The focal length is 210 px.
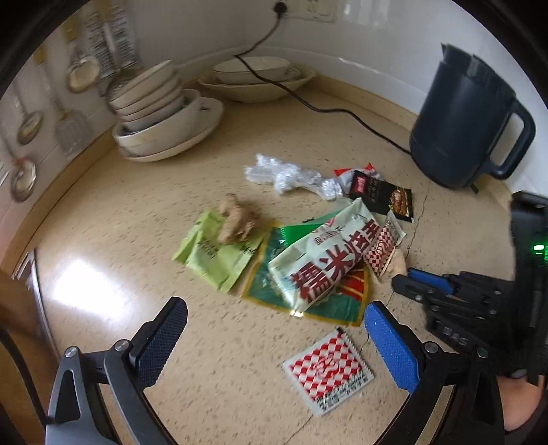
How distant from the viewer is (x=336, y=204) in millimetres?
300

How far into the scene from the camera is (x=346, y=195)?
308 millimetres

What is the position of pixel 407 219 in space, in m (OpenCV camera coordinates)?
(0.211, -0.014, 0.287)

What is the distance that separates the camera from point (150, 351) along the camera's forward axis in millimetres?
62

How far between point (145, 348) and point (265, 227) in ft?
0.76

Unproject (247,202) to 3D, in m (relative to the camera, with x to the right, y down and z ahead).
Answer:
(-0.036, -0.037, 0.304)

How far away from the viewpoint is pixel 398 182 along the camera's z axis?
1.068 feet

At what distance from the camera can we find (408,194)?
0.31 metres

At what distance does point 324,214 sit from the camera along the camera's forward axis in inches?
11.41

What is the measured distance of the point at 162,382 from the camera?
185 mm

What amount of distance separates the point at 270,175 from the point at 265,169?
0.048 ft

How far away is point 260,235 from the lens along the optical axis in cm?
27.7

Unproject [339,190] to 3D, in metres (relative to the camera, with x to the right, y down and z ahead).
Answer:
(0.099, -0.057, 0.303)

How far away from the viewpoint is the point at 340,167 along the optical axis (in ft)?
1.11
